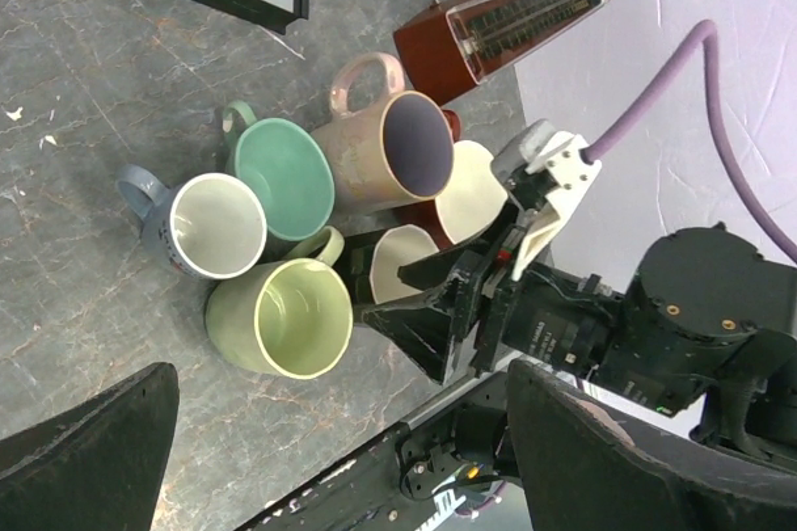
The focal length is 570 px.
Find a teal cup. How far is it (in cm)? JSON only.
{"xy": [278, 161], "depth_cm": 47.4}
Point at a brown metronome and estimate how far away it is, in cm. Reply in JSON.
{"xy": [483, 28], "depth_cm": 55.1}
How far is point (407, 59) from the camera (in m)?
0.598
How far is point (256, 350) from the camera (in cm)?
39.5
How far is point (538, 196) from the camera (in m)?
0.290
